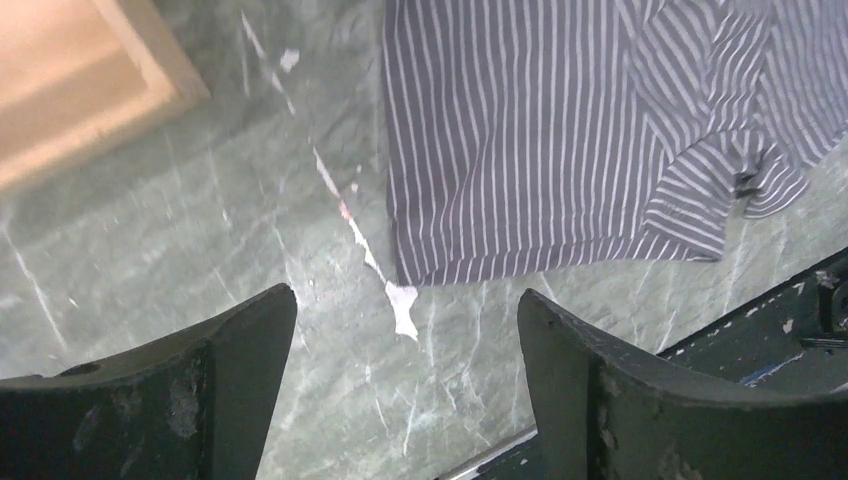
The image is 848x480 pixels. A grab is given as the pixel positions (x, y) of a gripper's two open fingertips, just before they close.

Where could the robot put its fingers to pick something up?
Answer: [[734, 220], [781, 144]]

